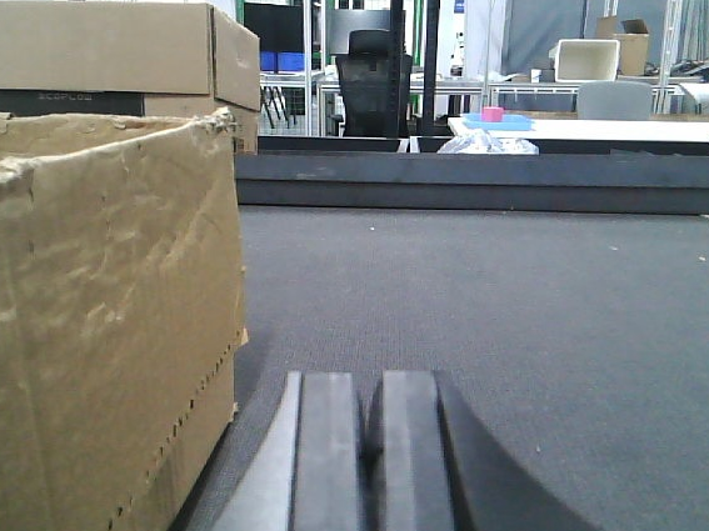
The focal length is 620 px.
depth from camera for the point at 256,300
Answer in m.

Approximately 0.622 m.

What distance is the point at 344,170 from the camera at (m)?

Approximately 0.955 m.

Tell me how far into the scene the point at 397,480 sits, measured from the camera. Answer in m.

Approximately 0.084 m.

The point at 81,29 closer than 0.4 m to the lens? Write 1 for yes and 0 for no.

0

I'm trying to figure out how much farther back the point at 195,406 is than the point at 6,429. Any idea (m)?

Approximately 0.151 m.

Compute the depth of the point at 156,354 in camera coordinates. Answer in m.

Approximately 0.273 m.

